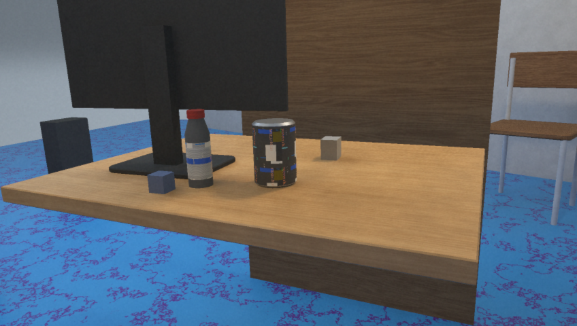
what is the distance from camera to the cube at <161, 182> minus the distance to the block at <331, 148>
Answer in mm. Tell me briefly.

-204 millimetres, approximately.

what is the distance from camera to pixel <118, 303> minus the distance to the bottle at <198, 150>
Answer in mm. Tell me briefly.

815 millimetres, approximately.

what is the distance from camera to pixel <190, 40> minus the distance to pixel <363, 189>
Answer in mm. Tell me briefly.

113 millimetres, approximately.

